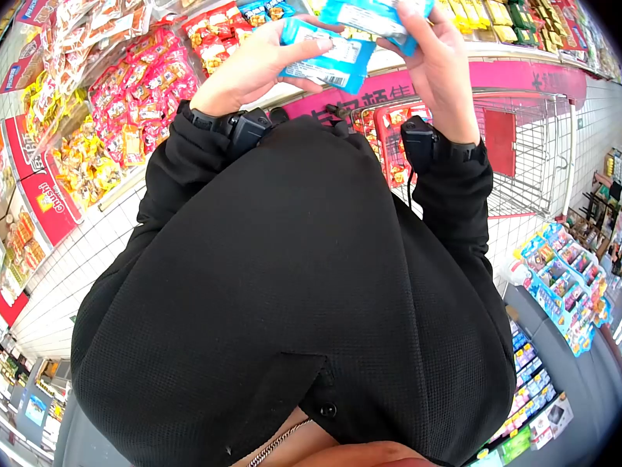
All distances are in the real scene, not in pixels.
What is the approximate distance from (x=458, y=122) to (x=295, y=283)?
21.5 cm

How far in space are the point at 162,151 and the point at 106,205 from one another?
2.290 feet

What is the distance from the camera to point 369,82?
1.18 meters

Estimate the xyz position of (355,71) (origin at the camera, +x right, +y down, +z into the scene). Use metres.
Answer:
(0.051, -0.177, 0.216)

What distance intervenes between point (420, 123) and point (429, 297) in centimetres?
17.7

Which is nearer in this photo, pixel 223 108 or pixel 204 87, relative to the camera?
pixel 204 87

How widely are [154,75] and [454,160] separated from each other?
1.957 feet

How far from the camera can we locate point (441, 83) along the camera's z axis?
159mm

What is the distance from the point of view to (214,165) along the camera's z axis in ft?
0.82

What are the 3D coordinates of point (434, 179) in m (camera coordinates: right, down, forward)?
(0.150, -0.065, 0.257)

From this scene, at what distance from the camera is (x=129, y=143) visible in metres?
0.43

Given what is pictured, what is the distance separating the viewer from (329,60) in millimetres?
194

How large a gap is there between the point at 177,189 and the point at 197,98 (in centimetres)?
10.6

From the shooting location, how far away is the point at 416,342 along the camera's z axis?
0.13 m

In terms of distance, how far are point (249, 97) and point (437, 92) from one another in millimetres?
189

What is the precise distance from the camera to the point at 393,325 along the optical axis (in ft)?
0.45

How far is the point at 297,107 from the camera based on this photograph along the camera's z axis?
118.9 centimetres

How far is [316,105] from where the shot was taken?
1204 millimetres

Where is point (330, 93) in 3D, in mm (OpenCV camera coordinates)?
(120, -783, 1178)
